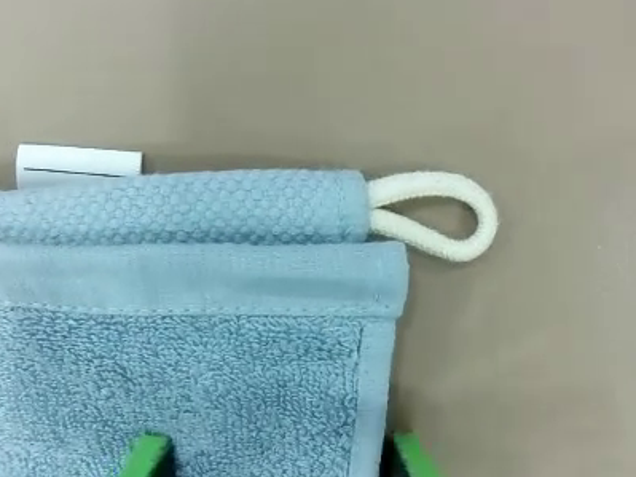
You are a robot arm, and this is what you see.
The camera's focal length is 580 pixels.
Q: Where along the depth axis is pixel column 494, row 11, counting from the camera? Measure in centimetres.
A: It's about 11.5 cm away.
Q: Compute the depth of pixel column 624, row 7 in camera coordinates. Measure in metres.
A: 0.115 m.
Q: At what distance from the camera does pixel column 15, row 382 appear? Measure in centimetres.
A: I'd estimate 11.9 cm.
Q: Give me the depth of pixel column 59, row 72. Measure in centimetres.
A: The depth is 11.5 cm.
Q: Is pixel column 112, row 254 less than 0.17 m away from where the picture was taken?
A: Yes
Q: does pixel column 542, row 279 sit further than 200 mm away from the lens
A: No
